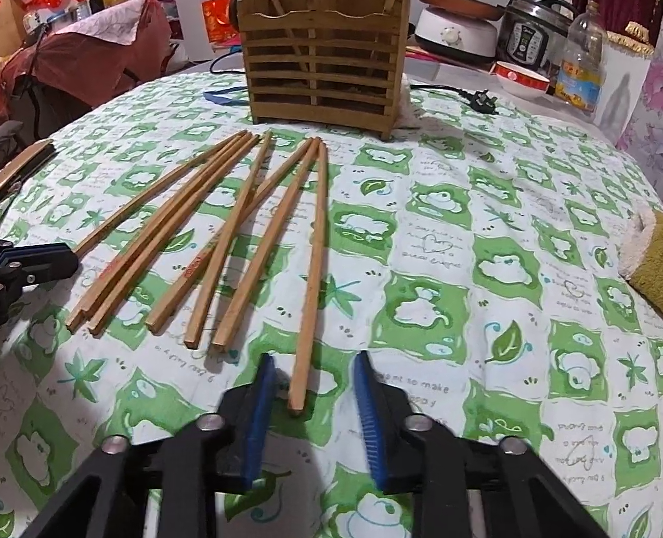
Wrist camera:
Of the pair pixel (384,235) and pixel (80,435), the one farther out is pixel (384,235).
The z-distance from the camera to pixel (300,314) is 143 millimetres.
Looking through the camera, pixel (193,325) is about 126 millimetres away.
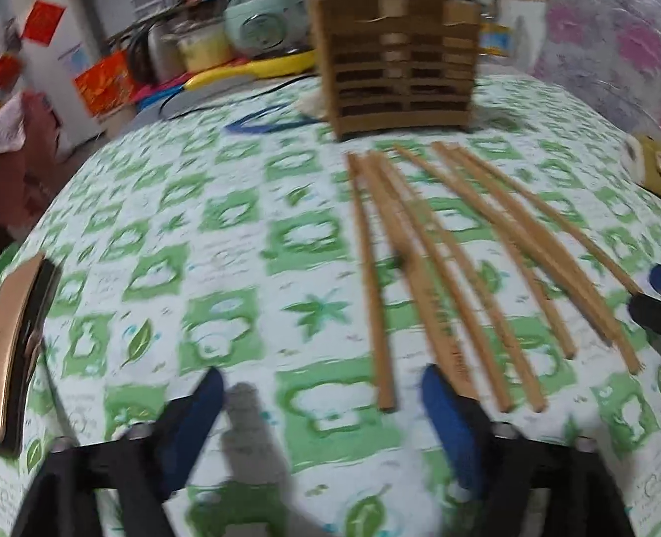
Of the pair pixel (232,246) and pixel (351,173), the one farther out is pixel (351,173).
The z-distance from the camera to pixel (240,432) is 107 millimetres.
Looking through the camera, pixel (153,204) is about 228 millimetres away.
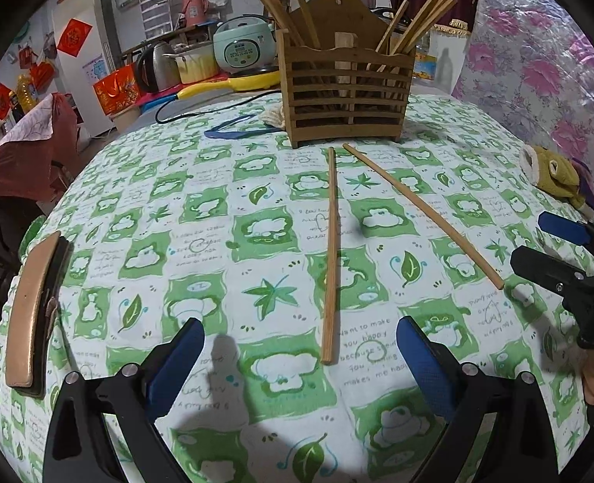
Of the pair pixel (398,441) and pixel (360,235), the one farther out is pixel (360,235).
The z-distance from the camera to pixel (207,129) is 320 millimetres.
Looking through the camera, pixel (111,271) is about 151 millimetres away.
